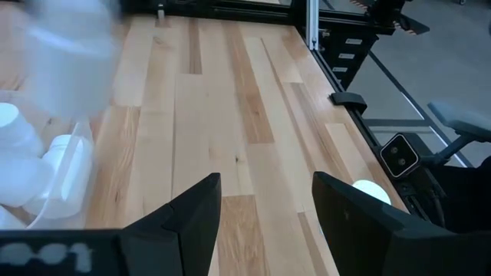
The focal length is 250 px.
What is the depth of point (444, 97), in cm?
217.3
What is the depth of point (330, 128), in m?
0.373
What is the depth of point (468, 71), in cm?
261.1
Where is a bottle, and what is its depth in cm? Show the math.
Position in the image: (62, 195)
Edge pixels: (48, 218), (80, 137)
Size in pixels = √((80 - 48)² + (218 - 137)²) = 87 px
Real size ≈ 7.6 cm
Depth = focal length × real size / size in pixels = 250 × 7.6 / 87 = 21.8 cm
